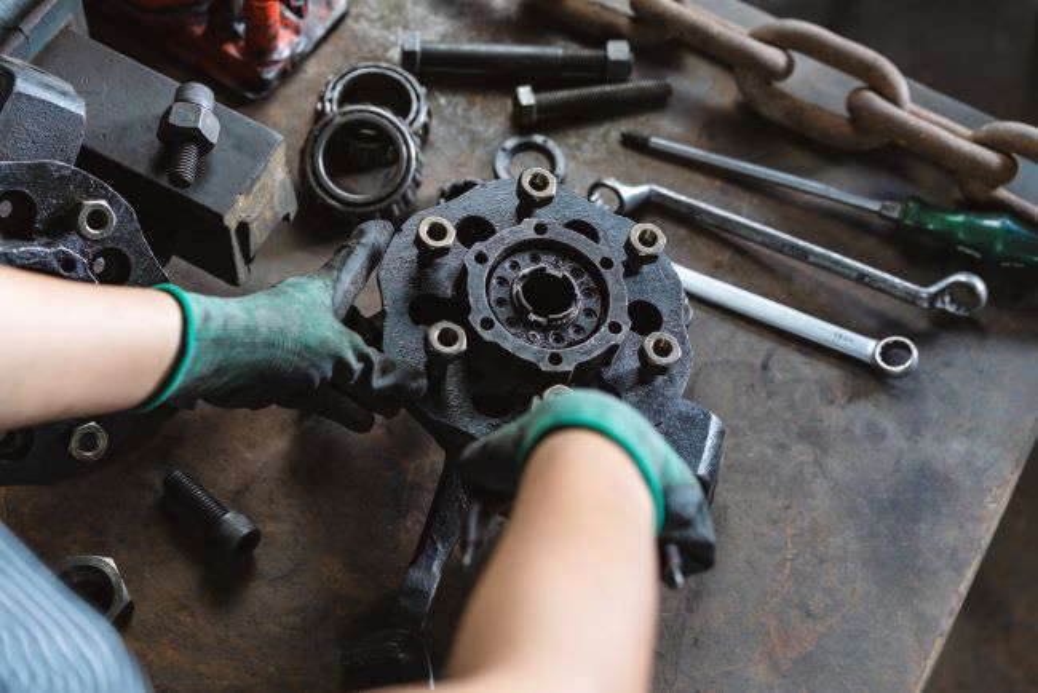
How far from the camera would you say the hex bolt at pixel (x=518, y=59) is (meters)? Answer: 1.64
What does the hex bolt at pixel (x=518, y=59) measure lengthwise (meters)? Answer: 0.20
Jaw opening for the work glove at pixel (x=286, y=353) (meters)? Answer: 0.10
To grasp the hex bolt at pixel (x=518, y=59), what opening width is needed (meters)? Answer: 0.03
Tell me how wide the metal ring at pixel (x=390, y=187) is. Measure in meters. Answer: 0.10
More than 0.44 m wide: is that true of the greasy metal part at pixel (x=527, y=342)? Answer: No
